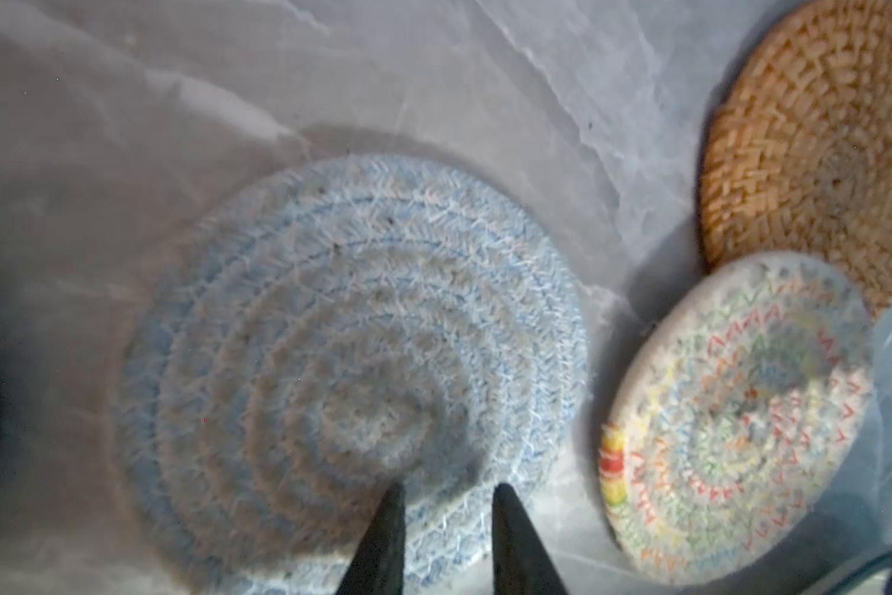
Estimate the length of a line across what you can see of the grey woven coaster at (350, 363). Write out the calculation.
Physical size ≈ 10.2 cm
Edge pixels: (157, 287), (534, 489)
Size in pixels = √((534 - 157)² + (489 - 287)²) = 428 px
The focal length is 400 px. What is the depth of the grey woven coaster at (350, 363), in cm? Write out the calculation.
Distance = focal length · physical size / size in pixels = 400 · 10.2 / 428 = 9.5 cm
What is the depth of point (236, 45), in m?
0.075
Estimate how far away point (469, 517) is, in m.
0.106
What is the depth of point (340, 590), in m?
0.066
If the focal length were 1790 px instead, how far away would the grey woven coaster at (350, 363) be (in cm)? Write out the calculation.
Distance = focal length · physical size / size in pixels = 1790 · 10.2 / 428 = 42.7 cm
